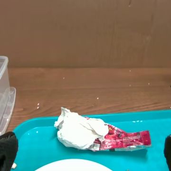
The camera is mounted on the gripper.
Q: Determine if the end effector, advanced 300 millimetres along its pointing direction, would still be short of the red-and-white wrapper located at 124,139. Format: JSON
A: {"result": false}
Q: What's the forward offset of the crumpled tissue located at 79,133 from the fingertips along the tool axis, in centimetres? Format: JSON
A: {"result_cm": 14}
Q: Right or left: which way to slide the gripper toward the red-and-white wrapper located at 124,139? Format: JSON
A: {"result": "right"}
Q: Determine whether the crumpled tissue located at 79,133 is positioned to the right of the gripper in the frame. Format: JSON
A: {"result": false}
